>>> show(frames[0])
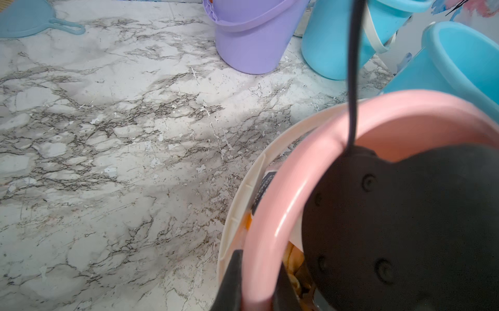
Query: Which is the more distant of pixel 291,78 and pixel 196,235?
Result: Pixel 291,78
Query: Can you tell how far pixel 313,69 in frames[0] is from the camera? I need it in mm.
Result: Roughly 450 mm
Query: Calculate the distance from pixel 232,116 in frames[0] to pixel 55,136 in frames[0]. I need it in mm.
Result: Roughly 268 mm
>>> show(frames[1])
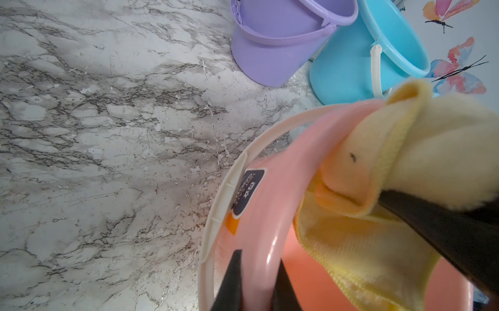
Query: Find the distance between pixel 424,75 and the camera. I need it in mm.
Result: Roughly 345 mm
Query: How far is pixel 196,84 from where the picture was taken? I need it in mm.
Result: Roughly 327 mm
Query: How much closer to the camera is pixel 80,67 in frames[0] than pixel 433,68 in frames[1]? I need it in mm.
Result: 214 mm
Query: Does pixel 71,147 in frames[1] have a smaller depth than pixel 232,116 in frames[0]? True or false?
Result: True
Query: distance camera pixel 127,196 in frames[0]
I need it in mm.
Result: Roughly 246 mm
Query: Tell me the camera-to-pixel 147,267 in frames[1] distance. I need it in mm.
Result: Roughly 215 mm
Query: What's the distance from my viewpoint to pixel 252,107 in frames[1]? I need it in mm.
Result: Roughly 367 mm
